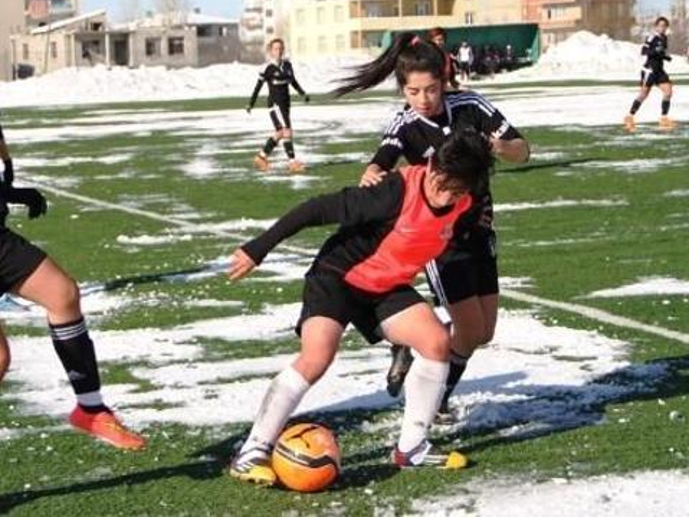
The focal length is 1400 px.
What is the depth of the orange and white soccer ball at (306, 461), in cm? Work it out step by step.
Edge pixels: (306, 422), (306, 492)
Physical size: about 28.2 cm
Apparent size = 492 - 422 = 70 px
Depth = focal length * physical size / apparent size = 1400 * 28.2 / 70 = 564.0 cm
